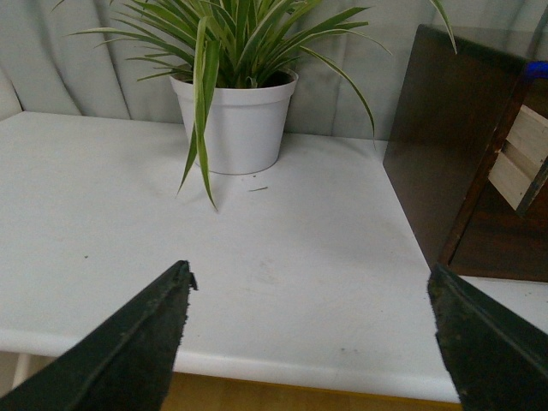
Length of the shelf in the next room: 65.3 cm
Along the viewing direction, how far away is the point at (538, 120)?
about 241mm
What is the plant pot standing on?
A white tabletop
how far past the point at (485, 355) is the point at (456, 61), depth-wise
about 262mm
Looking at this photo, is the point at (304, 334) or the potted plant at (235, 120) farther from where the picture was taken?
the potted plant at (235, 120)
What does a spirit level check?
Whether a surface is level or plumb
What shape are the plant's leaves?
The leaves are long, narrow and pointed.
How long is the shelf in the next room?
The shelf in the next room is 65.3 cm long.
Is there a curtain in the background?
Yes, a pale grey curtain hangs behind the table.
